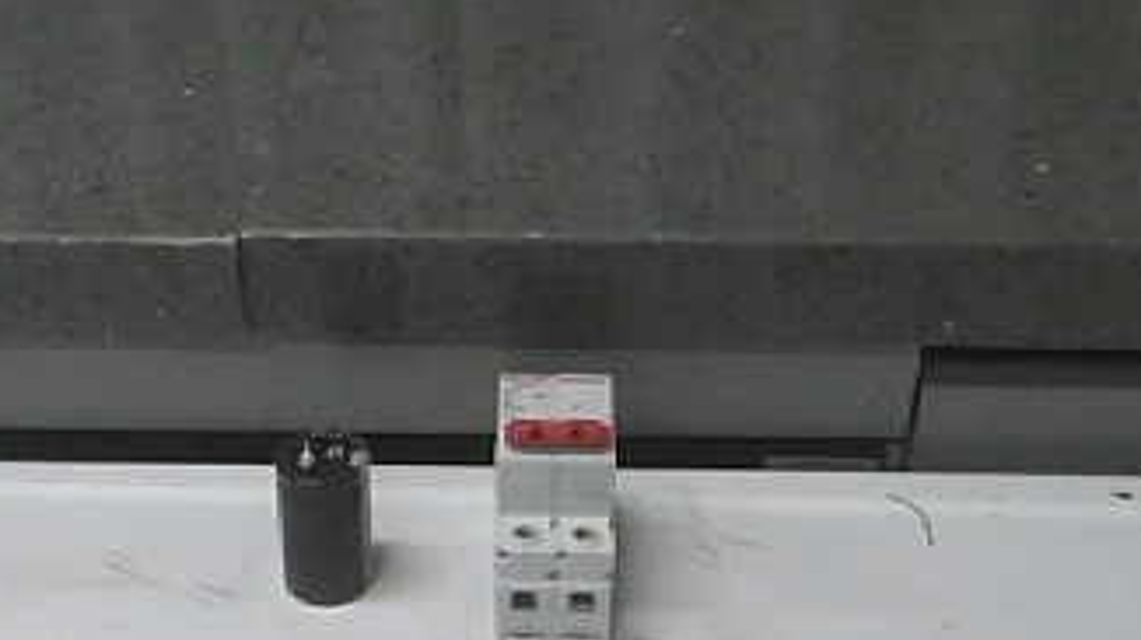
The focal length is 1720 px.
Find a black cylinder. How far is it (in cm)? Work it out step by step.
Pixel: (320, 463)
Edge pixels: (322, 431), (322, 603)
Size in pixels = 603 - 431 = 172 px
Real size: about 5.6 cm
Distance from the camera = focal length * real size / size in pixels = 1720 * 5.6 / 172 = 56.0 cm
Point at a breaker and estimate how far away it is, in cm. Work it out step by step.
Pixel: (554, 417)
Edge pixels: (498, 515), (614, 515)
Size in pixels = 614 - 498 = 116 px
Real size: about 3.4 cm
Distance from the camera = focal length * real size / size in pixels = 1720 * 3.4 / 116 = 50.4 cm
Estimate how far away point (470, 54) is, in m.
0.655
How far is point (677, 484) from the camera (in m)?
0.595
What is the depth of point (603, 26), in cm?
67.1
